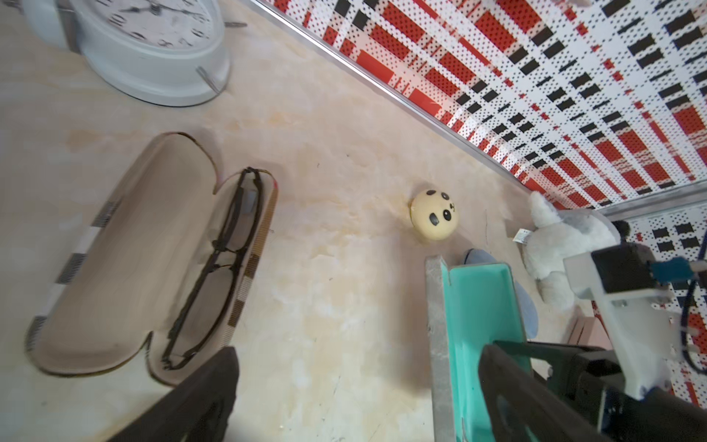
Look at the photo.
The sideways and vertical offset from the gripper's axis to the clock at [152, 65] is 16 cm left and 10 cm up.
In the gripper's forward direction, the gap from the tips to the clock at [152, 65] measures 17 cm.
